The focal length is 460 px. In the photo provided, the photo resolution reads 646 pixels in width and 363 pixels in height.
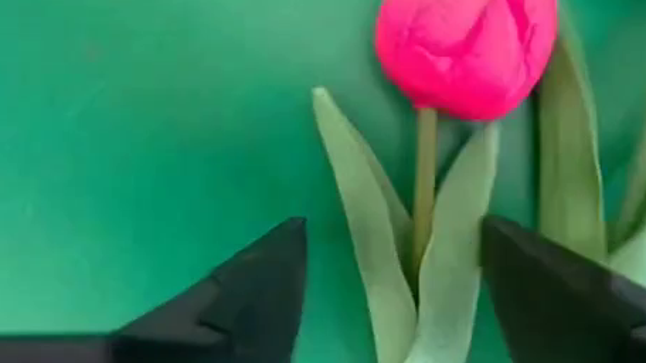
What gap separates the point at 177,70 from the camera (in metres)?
0.122

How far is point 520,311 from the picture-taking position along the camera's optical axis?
8.9cm

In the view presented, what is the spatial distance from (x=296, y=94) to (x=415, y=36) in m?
0.040

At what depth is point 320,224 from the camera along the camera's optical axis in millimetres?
126

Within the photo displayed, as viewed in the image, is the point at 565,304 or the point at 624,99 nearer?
the point at 565,304

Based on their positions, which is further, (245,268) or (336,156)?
(336,156)

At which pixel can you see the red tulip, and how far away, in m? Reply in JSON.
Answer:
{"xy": [468, 9], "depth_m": 0.088}

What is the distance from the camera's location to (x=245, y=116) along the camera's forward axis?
0.403 feet

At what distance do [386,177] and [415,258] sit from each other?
21mm

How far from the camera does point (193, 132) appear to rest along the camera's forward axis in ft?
0.405

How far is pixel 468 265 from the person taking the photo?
0.361 ft

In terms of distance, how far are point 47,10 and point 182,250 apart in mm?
71

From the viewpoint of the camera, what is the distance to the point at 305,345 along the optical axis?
0.428 ft

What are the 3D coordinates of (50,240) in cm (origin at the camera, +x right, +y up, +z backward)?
(-7.2, -1.5, -12.7)

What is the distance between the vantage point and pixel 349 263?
12.7 cm

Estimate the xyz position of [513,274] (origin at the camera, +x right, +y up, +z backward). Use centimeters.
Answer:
(3.9, -1.9, -9.1)

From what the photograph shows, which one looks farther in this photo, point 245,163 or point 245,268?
point 245,163
